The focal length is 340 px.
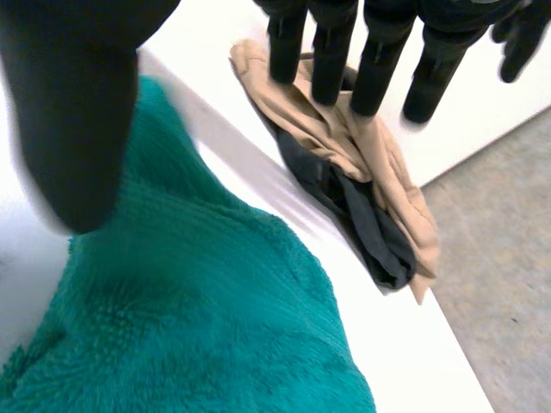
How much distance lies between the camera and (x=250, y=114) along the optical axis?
409 millimetres

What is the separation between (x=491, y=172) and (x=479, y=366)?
0.405m

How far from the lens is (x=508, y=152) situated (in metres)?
0.735

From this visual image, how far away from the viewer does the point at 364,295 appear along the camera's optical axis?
360 millimetres

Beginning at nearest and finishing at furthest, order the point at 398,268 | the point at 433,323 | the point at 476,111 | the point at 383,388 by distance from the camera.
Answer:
the point at 383,388 < the point at 398,268 < the point at 433,323 < the point at 476,111

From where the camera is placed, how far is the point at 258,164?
0.347m

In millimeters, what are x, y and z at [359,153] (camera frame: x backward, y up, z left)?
(-421, 62, -108)

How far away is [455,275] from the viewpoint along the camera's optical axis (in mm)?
676

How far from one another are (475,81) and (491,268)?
0.372m

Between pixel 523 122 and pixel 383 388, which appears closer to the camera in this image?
pixel 383 388

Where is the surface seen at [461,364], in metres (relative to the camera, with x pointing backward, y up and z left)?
(-0.526, -0.252, -0.295)

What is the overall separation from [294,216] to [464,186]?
59.6cm

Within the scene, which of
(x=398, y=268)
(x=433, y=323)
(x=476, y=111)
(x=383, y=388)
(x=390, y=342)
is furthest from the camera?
(x=476, y=111)

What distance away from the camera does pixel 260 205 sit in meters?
0.299

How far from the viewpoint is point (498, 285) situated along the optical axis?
61.3cm

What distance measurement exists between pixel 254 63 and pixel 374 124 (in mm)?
181

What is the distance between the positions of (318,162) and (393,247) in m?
0.172

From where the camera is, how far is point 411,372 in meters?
0.338

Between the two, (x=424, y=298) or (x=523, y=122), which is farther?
(x=523, y=122)

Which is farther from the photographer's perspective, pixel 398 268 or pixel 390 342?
pixel 398 268

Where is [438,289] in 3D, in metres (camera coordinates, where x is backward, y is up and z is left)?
(-0.684, -0.174, -0.337)

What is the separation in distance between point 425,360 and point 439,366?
5.2 centimetres

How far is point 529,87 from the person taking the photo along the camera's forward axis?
0.687 m
